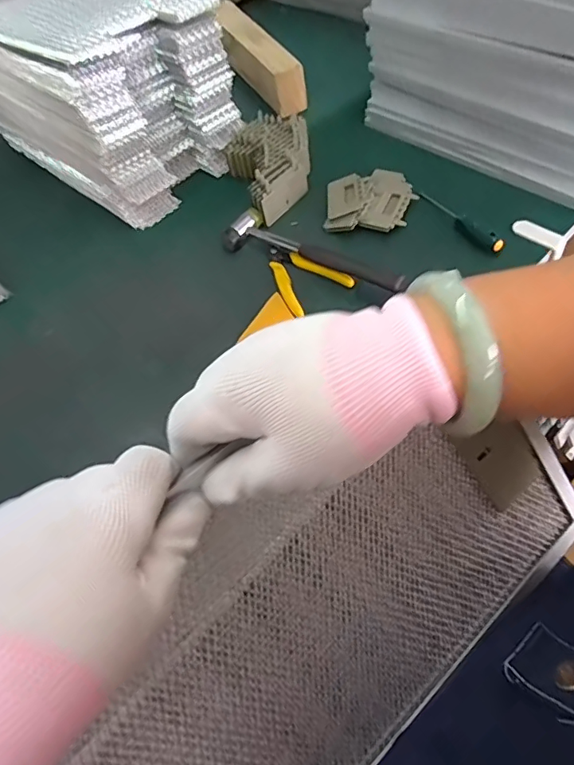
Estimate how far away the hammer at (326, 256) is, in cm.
59.0
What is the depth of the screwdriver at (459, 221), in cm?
62.1
